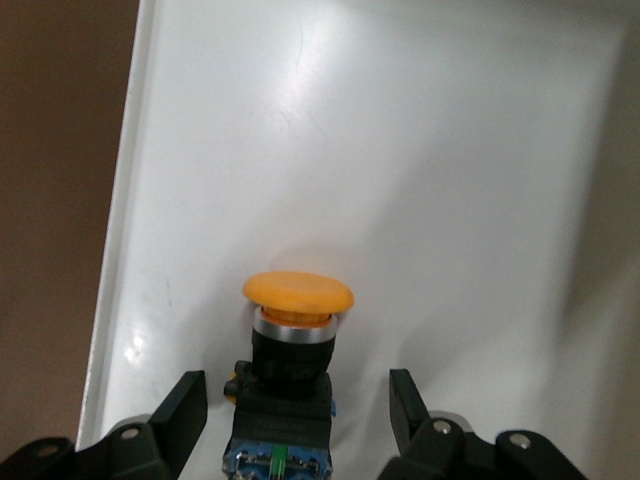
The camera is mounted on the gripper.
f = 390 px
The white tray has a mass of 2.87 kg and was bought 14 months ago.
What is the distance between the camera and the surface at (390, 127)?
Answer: Its depth is about 6.1 in.
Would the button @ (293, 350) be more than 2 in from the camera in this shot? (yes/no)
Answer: Yes
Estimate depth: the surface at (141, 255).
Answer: That's 6.0 in.
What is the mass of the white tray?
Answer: 2.87 kg
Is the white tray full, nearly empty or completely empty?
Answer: Nearly empty
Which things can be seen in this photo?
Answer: Push button switch, white tray, black gripper fingers, brown surface
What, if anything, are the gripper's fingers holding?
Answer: Nothing
